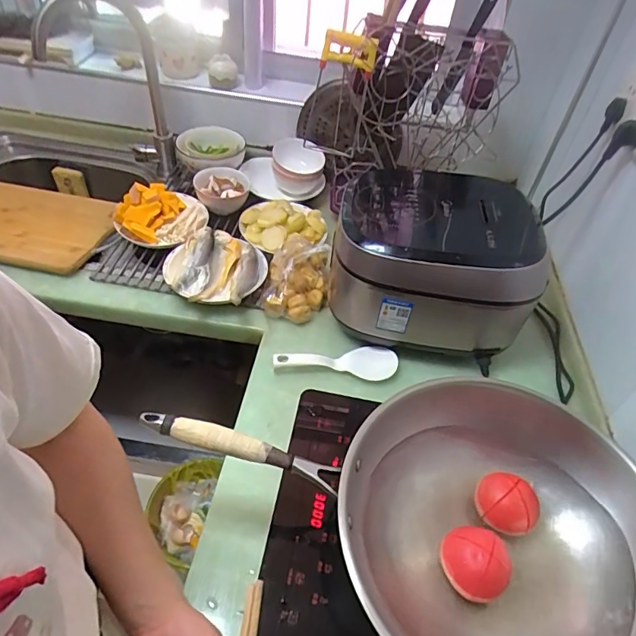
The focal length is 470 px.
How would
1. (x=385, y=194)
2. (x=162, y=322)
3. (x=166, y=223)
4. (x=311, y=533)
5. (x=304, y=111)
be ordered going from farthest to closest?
(x=304, y=111) → (x=166, y=223) → (x=162, y=322) → (x=385, y=194) → (x=311, y=533)

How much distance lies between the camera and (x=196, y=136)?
3.914 feet

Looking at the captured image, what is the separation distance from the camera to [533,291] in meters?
0.674

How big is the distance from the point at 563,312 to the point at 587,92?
1.478 feet

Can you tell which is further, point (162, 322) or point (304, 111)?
point (304, 111)

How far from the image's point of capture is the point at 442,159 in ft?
3.355

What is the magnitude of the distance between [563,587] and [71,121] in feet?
4.723

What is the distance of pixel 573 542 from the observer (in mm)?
515

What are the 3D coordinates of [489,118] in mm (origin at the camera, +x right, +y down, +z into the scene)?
(361, -420, 990)

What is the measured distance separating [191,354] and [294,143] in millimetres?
637

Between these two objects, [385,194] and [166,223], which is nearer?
[385,194]

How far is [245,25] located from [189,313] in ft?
2.382

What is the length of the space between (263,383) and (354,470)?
0.885 ft

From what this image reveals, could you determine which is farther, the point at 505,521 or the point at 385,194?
the point at 385,194

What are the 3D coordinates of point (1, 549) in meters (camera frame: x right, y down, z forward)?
(-0.160, 0.117, 0.239)

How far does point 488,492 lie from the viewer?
0.523 meters

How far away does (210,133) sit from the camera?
1.186m

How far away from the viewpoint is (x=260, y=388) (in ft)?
2.404

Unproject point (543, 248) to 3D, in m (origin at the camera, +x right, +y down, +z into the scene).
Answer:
(0.322, -0.099, 0.676)

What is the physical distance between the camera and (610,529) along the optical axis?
20.08 inches

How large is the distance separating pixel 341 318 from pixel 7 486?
0.616 metres

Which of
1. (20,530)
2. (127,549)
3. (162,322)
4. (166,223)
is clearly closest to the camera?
(20,530)

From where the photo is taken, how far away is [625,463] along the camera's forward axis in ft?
1.720
